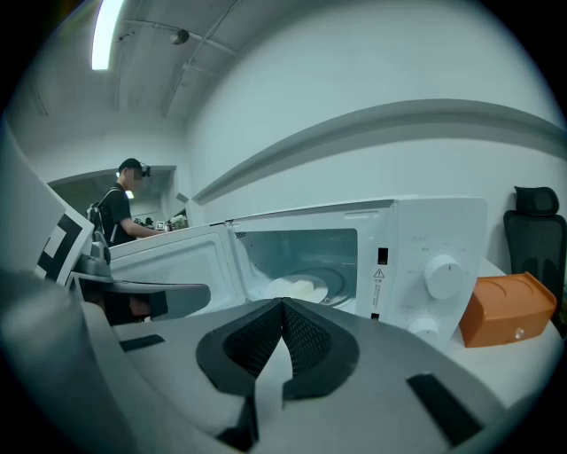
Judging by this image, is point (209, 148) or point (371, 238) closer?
point (371, 238)

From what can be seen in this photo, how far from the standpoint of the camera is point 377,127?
1.925ft

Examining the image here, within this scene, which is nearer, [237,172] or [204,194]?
[237,172]

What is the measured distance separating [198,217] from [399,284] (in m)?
2.69

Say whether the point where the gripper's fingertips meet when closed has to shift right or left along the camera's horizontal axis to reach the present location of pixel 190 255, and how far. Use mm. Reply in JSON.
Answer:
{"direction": "left", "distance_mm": 204}

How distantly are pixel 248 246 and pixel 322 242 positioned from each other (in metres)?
0.27

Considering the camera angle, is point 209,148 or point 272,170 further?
point 209,148

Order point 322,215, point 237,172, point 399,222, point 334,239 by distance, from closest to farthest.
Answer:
point 399,222 → point 322,215 → point 334,239 → point 237,172

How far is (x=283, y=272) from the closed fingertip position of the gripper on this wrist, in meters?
0.36

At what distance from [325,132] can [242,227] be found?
86.2 cm

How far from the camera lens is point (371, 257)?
153mm

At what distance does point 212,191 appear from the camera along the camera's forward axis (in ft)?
5.91

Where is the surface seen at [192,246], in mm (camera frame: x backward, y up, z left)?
(-265, -39, 204)

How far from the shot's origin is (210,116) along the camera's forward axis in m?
1.33

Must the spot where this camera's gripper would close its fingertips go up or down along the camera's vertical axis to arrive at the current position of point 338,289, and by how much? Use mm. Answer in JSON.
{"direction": "down", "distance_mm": 100}

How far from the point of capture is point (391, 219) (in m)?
0.13

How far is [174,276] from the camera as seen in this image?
0.24 m

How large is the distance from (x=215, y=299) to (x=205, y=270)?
3.31 inches

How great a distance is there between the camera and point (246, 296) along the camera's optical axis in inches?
14.13

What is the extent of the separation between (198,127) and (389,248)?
257.6 centimetres

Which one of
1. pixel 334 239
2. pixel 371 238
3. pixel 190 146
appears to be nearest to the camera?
pixel 371 238

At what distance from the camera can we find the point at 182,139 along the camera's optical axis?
6.308 feet

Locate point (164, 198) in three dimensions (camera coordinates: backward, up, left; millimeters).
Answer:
(-3414, 1007, 3838)

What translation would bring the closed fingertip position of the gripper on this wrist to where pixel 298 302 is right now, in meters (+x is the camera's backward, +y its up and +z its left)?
(0.010, -0.004, -0.018)

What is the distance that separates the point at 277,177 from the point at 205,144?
50.29 inches

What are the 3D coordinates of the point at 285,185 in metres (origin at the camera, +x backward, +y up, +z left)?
(-1.059, 0.355, -0.015)

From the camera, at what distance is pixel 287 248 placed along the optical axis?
533 millimetres
